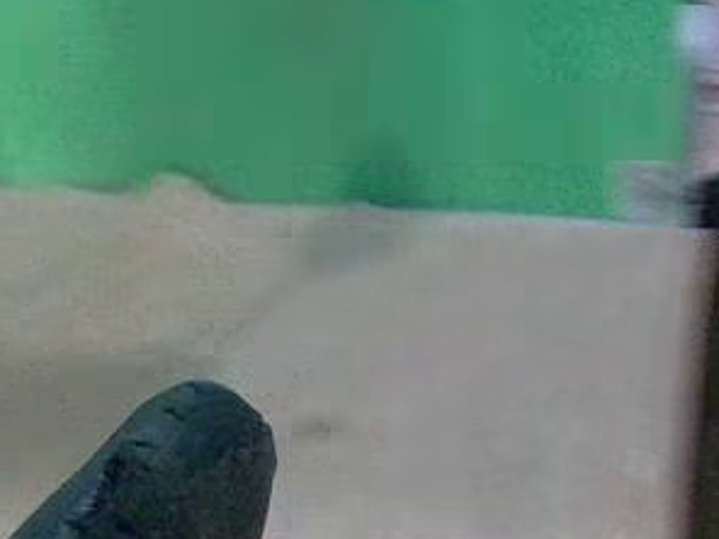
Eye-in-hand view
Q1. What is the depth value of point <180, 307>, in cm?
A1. Maybe 41.2 cm.

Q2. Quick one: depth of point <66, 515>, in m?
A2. Roughly 0.075 m from the viewpoint.

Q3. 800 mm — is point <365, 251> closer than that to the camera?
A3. yes

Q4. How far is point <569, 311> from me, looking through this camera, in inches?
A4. 14.4 in.

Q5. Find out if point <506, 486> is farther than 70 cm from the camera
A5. no

